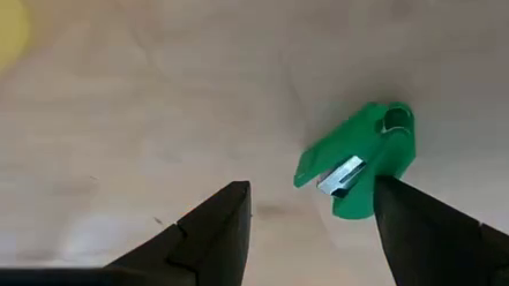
Question: what correction lines the end effector up with the green remover seen at <360, 160>? horizontal and vertical
Report lengths in inches.
Answer: 0.6 inches to the right; 0.3 inches up

